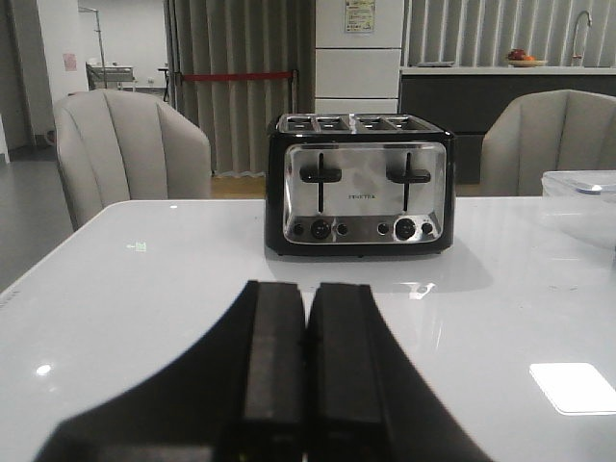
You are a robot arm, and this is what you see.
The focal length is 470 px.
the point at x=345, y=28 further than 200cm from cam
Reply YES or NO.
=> YES
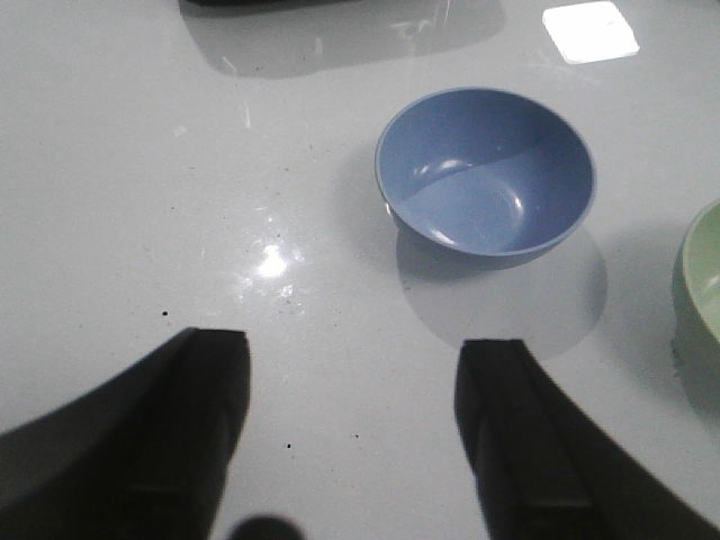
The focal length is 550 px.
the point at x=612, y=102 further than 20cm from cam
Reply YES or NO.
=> YES
